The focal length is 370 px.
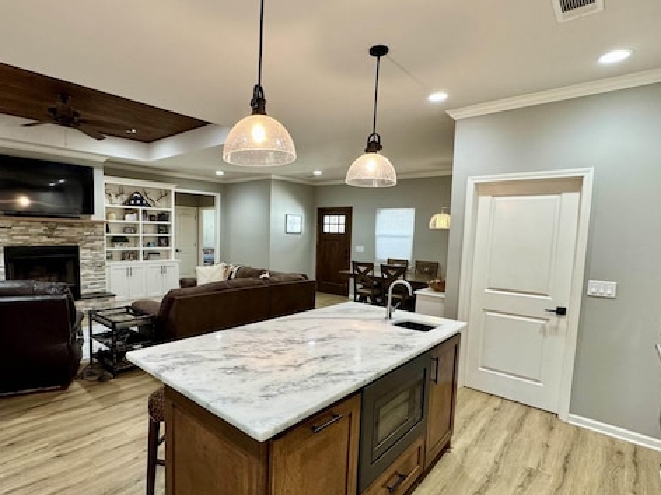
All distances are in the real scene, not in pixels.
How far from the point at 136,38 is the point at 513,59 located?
2490 mm

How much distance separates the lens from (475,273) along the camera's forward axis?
3649 millimetres

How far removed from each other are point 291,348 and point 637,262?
8.71 feet

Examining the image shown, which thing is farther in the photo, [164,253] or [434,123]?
[164,253]

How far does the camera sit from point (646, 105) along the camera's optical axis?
9.61 ft

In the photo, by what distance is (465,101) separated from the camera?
3.48m

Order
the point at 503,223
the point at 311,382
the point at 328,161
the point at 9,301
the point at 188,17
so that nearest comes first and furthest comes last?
the point at 311,382
the point at 188,17
the point at 9,301
the point at 503,223
the point at 328,161

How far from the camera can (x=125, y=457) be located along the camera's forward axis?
2.27 metres

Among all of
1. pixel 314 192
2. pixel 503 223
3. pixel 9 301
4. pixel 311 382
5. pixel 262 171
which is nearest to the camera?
pixel 311 382

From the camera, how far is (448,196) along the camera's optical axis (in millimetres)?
7247

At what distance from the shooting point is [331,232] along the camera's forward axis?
8900mm

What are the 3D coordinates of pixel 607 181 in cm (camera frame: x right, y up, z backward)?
(204, 48, -304)

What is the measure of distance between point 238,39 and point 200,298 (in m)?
2.45

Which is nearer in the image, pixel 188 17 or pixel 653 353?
pixel 188 17

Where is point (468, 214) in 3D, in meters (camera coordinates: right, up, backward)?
(1.25, 0.29, -3.61)

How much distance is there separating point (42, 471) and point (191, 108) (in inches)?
128

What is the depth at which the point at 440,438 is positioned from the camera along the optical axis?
250 centimetres

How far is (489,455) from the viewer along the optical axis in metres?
2.66

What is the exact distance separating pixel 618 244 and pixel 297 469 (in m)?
2.95

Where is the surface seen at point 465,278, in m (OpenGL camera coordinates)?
(1.25, -0.31, -3.66)

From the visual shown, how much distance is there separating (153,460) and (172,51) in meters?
2.59

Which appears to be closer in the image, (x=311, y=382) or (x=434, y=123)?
(x=311, y=382)

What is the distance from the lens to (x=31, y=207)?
5208 millimetres
